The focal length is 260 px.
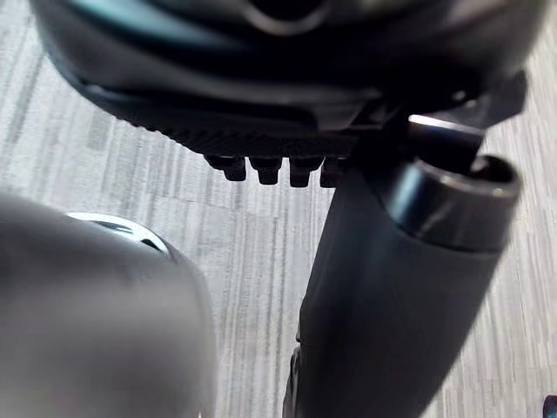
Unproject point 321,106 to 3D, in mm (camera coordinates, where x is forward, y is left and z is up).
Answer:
(42, -5, 19)

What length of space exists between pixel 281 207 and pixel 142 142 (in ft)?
1.080

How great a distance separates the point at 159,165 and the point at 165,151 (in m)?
0.034

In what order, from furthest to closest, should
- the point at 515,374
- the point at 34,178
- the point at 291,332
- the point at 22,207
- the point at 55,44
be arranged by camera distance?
the point at 515,374
the point at 291,332
the point at 34,178
the point at 22,207
the point at 55,44

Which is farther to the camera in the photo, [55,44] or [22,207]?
[22,207]

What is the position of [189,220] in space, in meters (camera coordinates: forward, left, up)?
(0.540, 0.207, 0.002)

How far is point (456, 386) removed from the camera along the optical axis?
0.821 metres

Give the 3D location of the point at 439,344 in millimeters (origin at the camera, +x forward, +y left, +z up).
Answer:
(69, -40, -33)

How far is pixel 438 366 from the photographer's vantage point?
2.85 inches

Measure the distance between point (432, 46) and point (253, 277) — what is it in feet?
1.862

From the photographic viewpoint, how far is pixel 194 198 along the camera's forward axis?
55.3cm

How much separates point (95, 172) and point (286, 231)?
40.7cm

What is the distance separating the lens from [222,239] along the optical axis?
1.844 ft

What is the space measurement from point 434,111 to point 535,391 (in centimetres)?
161.2

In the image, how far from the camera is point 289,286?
2.014 ft

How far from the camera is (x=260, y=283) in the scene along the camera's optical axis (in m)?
0.584

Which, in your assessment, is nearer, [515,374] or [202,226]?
[202,226]

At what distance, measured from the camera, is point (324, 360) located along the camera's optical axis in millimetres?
62

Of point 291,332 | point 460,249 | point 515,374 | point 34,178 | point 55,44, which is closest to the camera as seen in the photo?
point 55,44

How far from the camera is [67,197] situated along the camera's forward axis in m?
0.470

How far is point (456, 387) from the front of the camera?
819 millimetres

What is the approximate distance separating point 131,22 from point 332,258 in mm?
54
